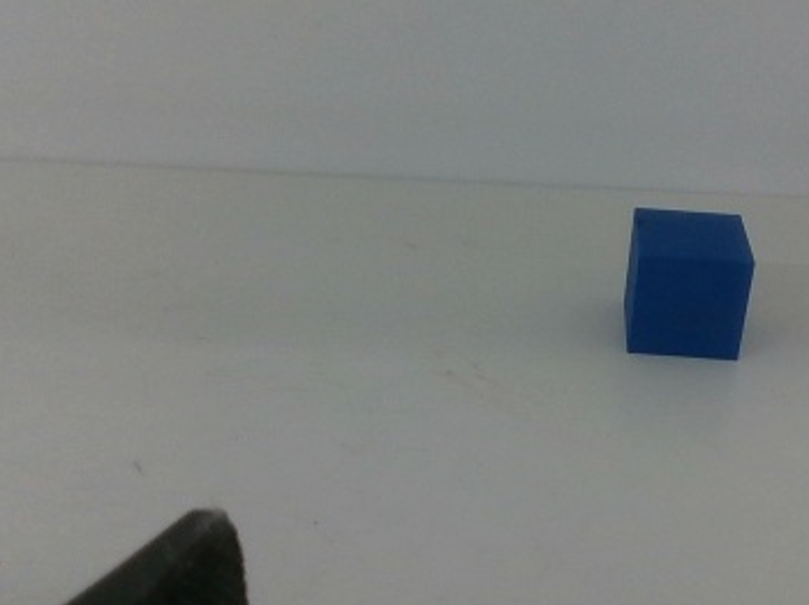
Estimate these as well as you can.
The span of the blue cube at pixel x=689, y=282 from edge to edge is 0.05 metres.
